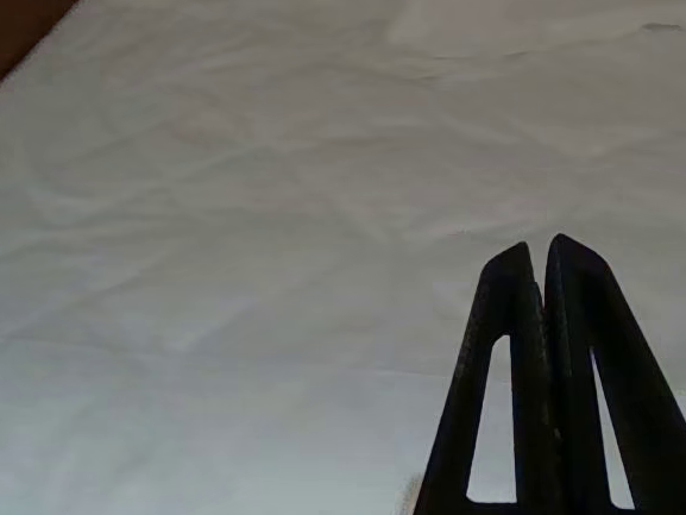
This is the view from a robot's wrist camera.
<question>Camera-to-bare white duvet at pixel x=187, y=280 range?</question>
<answer>Approximately 65.8 centimeters.</answer>
<question>Please determine how far apart the bare white duvet at pixel x=187, y=280 and the point at x=187, y=42 are.</question>
<answer>It's about 43.1 centimeters.</answer>
<question>how far away is the point at x=353, y=45 from the point at x=337, y=459</question>
<answer>The distance is about 57.7 centimeters.</answer>
<question>Which has more distance from the camera: the point at x=353, y=45 or the point at x=259, y=362?</question>
<answer>I'd go with the point at x=353, y=45.</answer>
<question>Please report the distance between the lens and the point at x=617, y=50.</question>
<answer>The point at x=617, y=50 sits about 86.7 centimeters away.</answer>
<question>how much behind the point at x=337, y=459 is the point at x=666, y=167</question>
<answer>Around 18.6 centimeters deeper.</answer>
<question>Find the depth of the point at x=606, y=80.</question>
<answer>It's roughly 82.4 centimeters from the lens.</answer>
